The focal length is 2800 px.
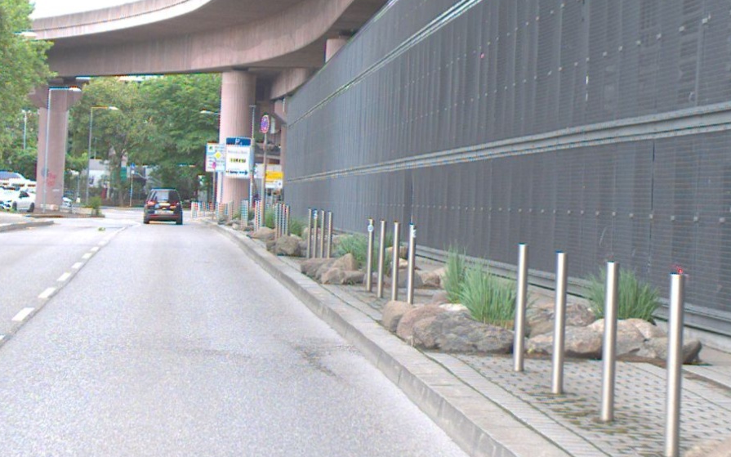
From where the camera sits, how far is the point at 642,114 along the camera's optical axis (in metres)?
30.9

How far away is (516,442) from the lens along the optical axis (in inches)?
581

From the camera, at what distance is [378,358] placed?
23.2 metres

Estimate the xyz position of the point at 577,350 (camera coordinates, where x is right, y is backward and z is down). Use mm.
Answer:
(1662, -22056, 946)

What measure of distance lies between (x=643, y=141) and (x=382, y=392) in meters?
11.4

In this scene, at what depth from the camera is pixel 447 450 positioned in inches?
630

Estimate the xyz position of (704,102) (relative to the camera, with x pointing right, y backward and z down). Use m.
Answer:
(3.24, -27.02, -1.20)

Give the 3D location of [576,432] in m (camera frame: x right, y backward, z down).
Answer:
(1.14, -15.23, 1.10)

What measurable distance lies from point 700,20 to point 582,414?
38.6 ft

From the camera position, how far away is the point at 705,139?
26869mm

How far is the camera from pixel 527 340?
22054 millimetres

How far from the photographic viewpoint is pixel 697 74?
27.4m

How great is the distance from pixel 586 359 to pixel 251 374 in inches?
104

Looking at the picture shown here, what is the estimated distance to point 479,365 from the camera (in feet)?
66.6

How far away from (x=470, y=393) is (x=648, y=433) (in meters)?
2.71

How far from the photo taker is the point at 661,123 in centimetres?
2960
